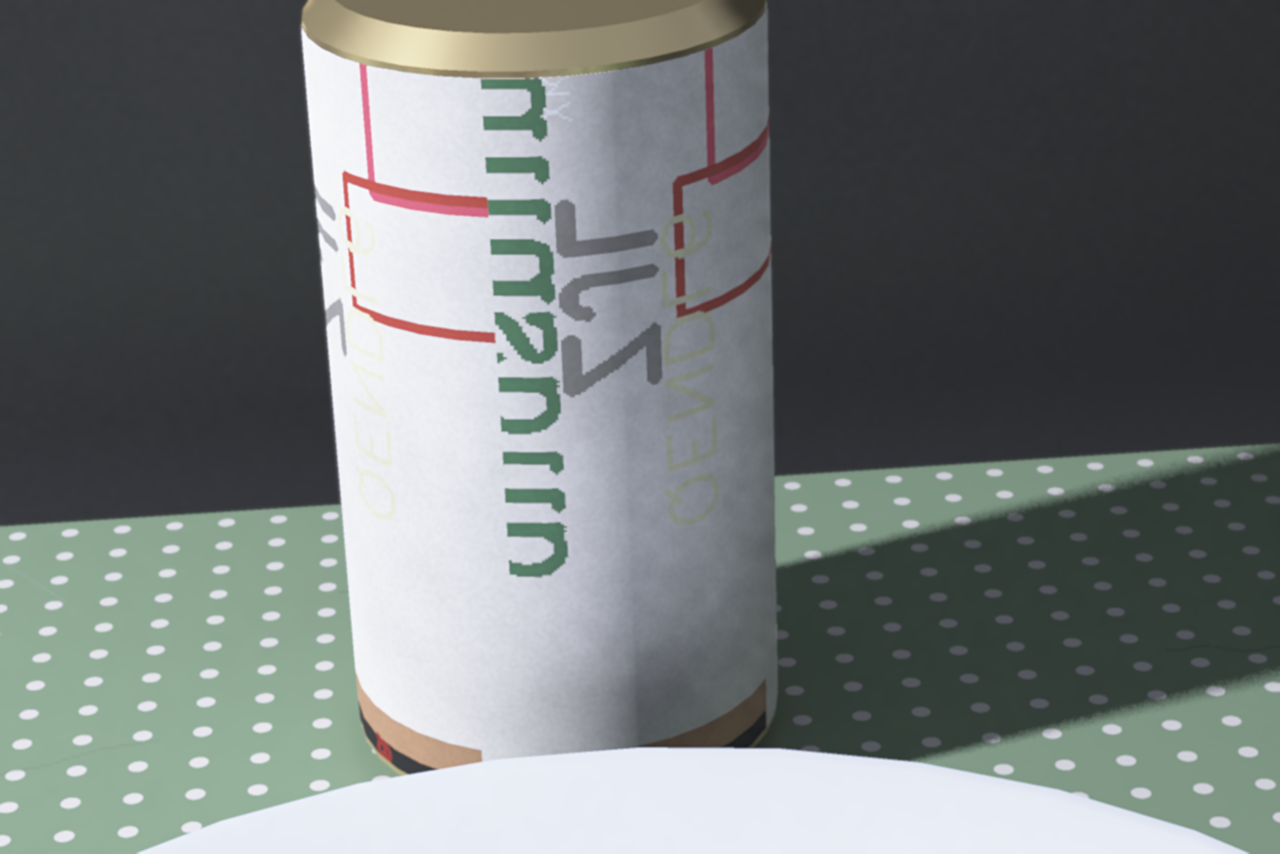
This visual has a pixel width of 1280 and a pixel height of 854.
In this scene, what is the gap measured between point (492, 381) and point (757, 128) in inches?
2.04

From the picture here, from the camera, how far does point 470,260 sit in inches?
15.37

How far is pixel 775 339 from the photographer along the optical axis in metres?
0.573

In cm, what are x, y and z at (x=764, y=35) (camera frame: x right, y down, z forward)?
(1.8, -5.5, 40.4)

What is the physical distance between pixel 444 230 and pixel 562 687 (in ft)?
0.234

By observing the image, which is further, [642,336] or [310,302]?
[310,302]

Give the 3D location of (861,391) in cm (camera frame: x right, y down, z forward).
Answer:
(4.5, -0.7, 57.9)

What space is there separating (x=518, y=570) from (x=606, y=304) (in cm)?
4.2

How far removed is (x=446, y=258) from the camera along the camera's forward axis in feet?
1.284

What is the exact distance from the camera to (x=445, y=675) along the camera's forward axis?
421mm

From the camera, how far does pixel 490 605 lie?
0.412 m

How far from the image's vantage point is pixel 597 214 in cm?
38.8

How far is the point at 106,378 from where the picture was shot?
1.853 ft

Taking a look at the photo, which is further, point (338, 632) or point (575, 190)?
point (338, 632)

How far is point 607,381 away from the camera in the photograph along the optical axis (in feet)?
1.305

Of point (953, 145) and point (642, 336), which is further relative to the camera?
point (953, 145)

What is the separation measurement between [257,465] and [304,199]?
57mm

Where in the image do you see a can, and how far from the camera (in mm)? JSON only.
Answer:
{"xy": [550, 370], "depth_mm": 396}
